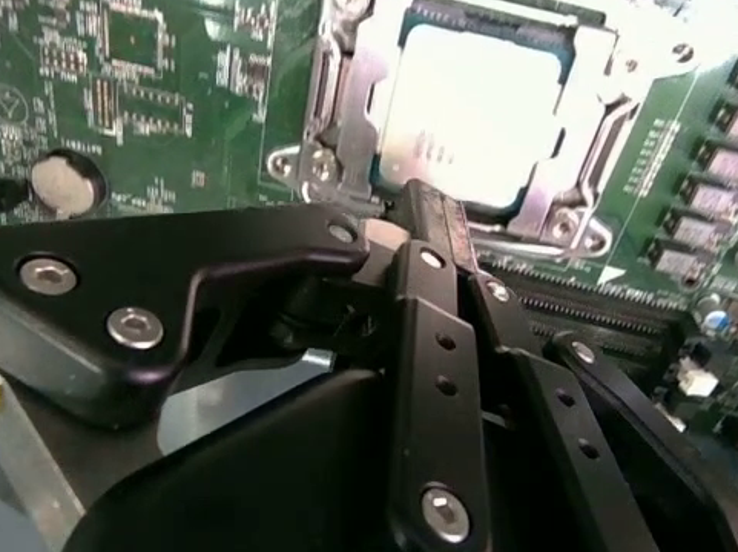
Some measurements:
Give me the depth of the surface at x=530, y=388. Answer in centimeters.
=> Approximately 9.5 cm.
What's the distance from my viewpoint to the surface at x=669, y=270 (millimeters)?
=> Approximately 172 mm.
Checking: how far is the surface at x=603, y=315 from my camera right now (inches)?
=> Approximately 7.5 in.
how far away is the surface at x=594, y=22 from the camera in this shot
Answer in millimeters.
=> Approximately 143 mm.
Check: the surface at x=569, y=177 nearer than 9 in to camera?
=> Yes.
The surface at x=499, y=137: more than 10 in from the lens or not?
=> No.
